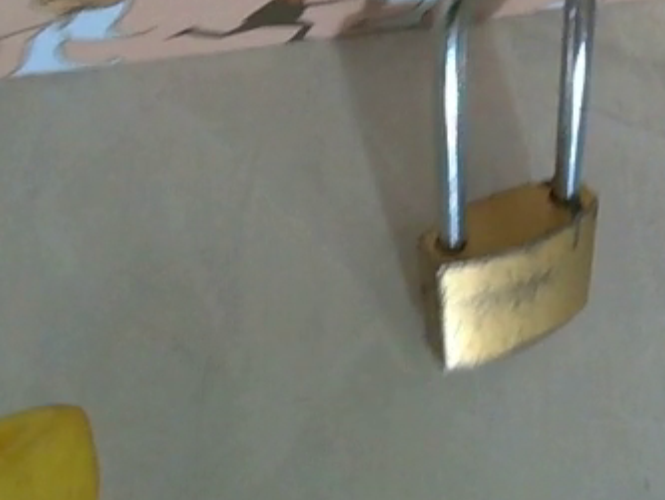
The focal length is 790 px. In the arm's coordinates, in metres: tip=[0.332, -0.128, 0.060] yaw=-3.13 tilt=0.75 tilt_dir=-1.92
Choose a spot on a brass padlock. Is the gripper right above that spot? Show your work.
Brass padlock: at (508, 255)
Going straight down, the gripper lands at: (306, 419)
Error right in the image ≈ 0.025 m
Error up in the image ≈ 0.026 m
Image right, in the arm's axes = (cos(yaw), sin(yaw)) = (cos(-3.13), sin(-3.13)) = (-1.000, -0.012)
Image up, in the arm's axes = (-sin(yaw), cos(yaw)) = (0.012, -1.000)
Move = error right × image right + error up × image up = 0.025 × (-1.000, -0.012) + 0.026 × (0.012, -1.000) = (-0.025, -0.026) m
Goal = tip + move = (0.332, -0.128) + (-0.025, -0.026) = (0.307, -0.154) m
Length of the move = √((-0.025)² + (-0.026)²) = 0.036 m
Lined up (within 0.02 m)? 0.036 ≥ 0.02, so no
